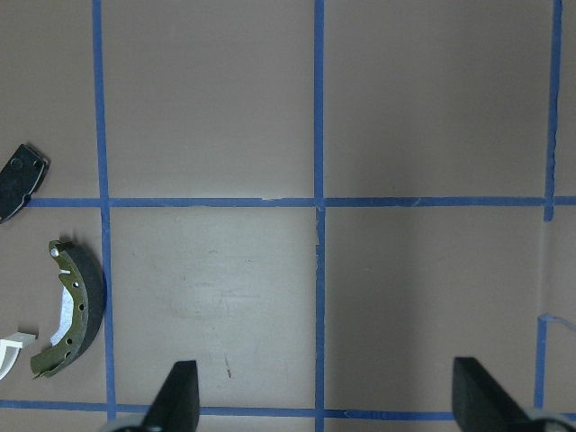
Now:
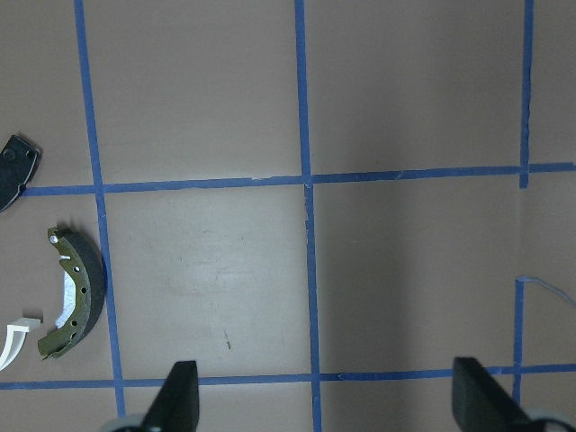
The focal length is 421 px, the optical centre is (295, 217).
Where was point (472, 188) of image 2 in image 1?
[492, 219]
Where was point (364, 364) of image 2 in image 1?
[372, 401]
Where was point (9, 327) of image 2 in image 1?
[2, 341]
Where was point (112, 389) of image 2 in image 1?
[105, 413]
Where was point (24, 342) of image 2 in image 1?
[17, 358]
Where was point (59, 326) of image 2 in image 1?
[54, 343]
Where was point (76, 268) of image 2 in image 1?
[76, 284]
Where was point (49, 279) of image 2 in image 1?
[48, 294]
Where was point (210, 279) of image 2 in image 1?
[213, 302]
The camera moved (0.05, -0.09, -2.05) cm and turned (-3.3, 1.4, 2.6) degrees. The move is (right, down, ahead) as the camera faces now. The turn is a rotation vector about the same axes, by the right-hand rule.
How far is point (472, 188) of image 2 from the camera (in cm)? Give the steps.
Match in image 1: (492, 219)
Lens distortion: small
With the camera's turn undone = (492, 219) rotated by (3.3, -1.4, -2.6) degrees = (479, 186)
Shift in x = 479 - 472 = 7 px, too small to triangulate
Estimated depth: about 47.5 cm
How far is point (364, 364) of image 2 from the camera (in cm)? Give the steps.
Match in image 1: (372, 401)
Lens distortion: small
With the camera's turn undone = (372, 401) rotated by (3.3, -1.4, -2.6) degrees = (367, 369)
Shift in y = 369 - 364 = 5 px, too small to triangulate
Estimated depth: about 52.4 cm
